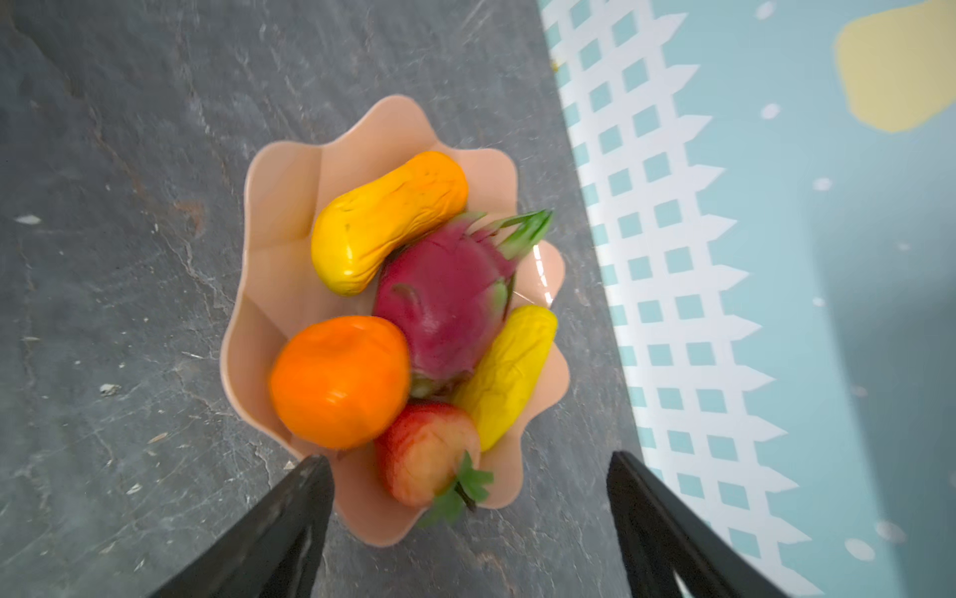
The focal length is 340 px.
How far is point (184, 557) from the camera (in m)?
0.168
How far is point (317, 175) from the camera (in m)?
0.197
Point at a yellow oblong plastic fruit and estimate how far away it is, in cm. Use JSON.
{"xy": [386, 213], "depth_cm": 19.9}
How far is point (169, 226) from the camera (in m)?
0.185
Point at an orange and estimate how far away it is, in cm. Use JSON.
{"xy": [340, 378], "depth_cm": 14.0}
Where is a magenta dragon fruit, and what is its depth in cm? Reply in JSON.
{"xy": [446, 281], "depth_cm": 19.9}
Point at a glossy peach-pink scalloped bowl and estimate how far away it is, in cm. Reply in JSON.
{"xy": [300, 175], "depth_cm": 18.6}
